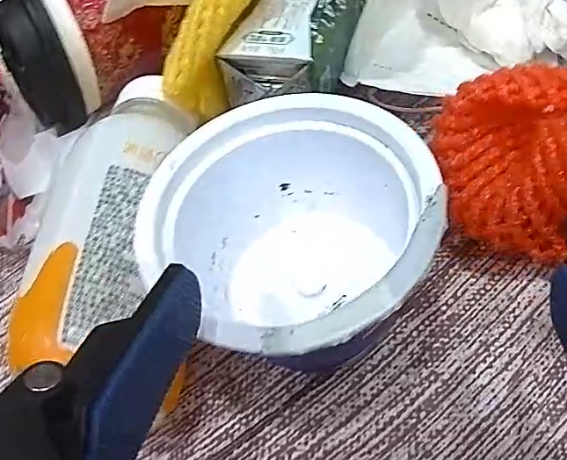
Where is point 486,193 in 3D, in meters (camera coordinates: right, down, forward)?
(0.069, -0.011, 0.175)

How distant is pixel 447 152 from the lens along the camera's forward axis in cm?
18.4

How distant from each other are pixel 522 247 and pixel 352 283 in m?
0.06

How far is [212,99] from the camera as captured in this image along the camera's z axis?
9.21 inches

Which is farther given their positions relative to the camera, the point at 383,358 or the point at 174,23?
the point at 174,23

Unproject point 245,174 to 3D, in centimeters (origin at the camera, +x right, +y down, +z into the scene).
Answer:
(-1.4, -2.0, 19.4)

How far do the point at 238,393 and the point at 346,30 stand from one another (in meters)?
0.17

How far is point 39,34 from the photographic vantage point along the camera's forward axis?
226 mm

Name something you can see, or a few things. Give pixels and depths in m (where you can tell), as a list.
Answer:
- orange-capped bottle [93,228]: 0.166 m
- cup [287,219]: 0.211 m
- net [541,158]

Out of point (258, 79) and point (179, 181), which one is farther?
point (258, 79)

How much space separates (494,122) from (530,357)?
3.34 inches

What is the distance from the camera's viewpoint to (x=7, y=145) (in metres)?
0.23

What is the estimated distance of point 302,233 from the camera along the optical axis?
0.680 feet

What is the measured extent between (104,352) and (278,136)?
0.373ft

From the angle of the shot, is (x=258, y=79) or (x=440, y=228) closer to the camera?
(x=440, y=228)

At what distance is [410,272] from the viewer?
0.14 m

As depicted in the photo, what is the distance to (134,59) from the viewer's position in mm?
260

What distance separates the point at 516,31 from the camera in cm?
22.6
